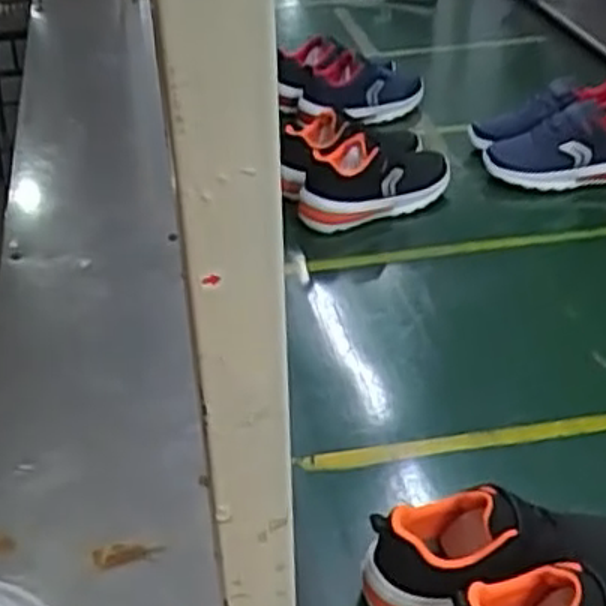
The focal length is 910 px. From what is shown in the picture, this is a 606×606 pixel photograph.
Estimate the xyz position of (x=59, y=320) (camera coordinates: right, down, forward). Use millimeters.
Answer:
(-295, 21, 1083)

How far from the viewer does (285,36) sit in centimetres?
205.9

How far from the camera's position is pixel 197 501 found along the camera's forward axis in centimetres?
79.8

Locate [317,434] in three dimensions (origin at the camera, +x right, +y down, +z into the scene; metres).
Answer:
(0.015, 0.137, 0.945)

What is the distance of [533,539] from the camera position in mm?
701

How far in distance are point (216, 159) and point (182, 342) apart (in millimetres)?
676

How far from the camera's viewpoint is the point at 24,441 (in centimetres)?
88.1

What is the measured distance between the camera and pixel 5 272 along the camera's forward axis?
110.8cm

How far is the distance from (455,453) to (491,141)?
67.4 centimetres

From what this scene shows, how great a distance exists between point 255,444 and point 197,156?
0.149 meters

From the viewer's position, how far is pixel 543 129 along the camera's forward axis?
54.47 inches

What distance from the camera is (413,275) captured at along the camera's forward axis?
116.7cm

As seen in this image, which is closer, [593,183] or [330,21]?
[593,183]

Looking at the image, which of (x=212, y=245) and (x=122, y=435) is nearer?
(x=212, y=245)

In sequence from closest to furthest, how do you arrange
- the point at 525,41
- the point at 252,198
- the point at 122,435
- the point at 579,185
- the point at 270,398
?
1. the point at 252,198
2. the point at 270,398
3. the point at 122,435
4. the point at 579,185
5. the point at 525,41

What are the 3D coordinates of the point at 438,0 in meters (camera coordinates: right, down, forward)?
(0.328, -0.734, 2.269)

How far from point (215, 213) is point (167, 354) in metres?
0.671

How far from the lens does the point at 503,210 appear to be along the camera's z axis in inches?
53.92

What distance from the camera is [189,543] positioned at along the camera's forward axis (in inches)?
30.19

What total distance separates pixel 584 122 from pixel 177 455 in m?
0.852

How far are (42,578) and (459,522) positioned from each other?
13.67 inches

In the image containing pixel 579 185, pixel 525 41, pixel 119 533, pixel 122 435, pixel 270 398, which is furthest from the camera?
pixel 525 41

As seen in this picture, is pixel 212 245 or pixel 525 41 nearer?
pixel 212 245
